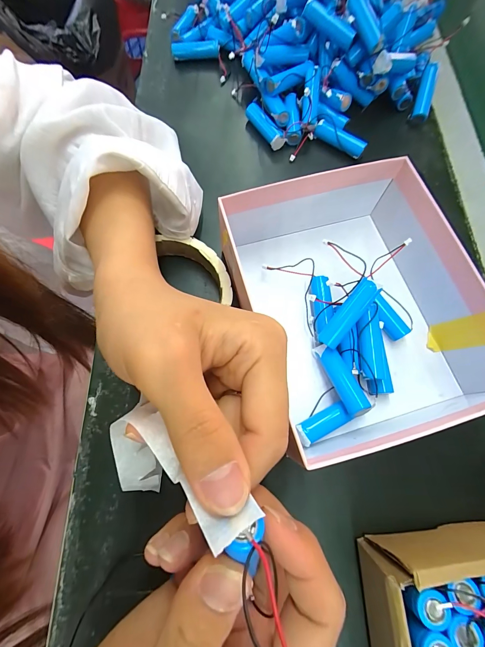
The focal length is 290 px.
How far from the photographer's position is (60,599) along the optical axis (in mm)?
160

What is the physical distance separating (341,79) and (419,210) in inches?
6.56

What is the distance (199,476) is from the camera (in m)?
0.089

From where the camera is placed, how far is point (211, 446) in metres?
0.088

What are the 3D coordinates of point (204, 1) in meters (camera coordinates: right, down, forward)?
(-0.041, -0.343, 0.309)

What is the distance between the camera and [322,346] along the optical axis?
0.197 metres

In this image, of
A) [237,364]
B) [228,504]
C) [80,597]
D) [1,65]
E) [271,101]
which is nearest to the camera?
[228,504]

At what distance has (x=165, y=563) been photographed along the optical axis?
0.348ft

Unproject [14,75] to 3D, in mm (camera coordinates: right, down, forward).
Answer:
(-145, -157, 184)

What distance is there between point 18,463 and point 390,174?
1.349 ft

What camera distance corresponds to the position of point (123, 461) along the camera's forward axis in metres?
0.139

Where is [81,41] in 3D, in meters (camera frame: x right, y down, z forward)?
(-0.317, -0.552, 0.569)

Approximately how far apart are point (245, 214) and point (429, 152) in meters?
0.207

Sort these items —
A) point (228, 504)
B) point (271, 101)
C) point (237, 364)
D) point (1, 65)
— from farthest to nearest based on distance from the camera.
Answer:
point (271, 101) > point (1, 65) > point (237, 364) > point (228, 504)

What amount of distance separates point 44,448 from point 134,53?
1.571 metres

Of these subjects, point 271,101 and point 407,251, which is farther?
point 271,101

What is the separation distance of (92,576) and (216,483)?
143mm

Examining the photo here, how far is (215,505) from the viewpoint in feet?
0.288

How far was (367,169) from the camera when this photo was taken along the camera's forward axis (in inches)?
7.83

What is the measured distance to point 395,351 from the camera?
0.687 feet

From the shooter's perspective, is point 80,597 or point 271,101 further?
point 271,101

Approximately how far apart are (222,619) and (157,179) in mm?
201
